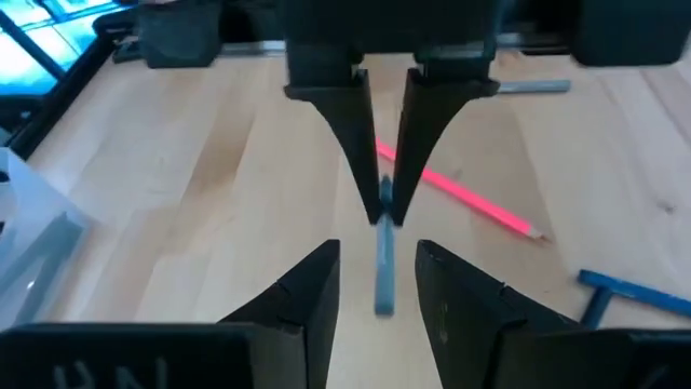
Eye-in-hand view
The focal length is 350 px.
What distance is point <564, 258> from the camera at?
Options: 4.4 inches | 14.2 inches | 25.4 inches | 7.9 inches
7.9 inches
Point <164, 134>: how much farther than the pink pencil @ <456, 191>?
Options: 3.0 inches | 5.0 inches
5.0 inches
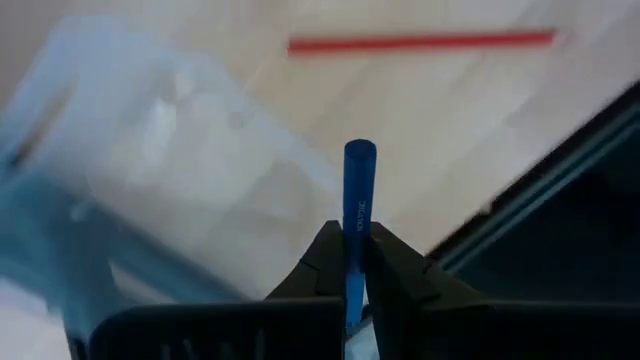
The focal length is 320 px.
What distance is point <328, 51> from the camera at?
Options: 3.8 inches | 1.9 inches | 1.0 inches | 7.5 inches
7.5 inches
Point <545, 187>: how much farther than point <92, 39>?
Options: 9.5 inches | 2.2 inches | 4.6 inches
2.2 inches
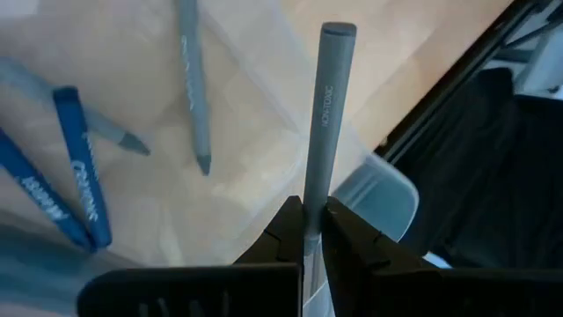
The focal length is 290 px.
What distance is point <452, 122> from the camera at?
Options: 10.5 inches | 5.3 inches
10.5 inches
